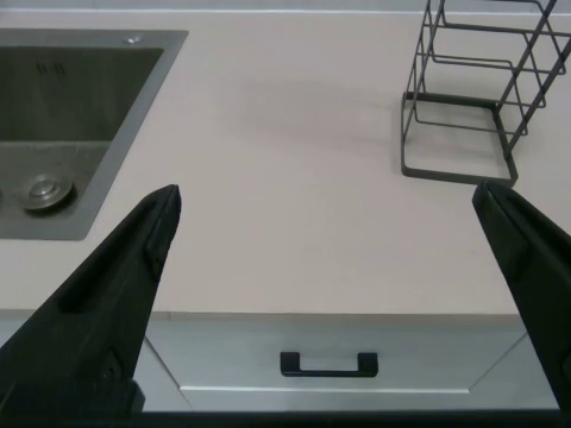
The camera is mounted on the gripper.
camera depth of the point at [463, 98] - 19in
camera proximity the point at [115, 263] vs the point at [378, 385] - The point at [115, 263]
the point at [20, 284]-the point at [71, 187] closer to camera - The point at [20, 284]
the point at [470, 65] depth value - 23in
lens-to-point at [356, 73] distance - 22in
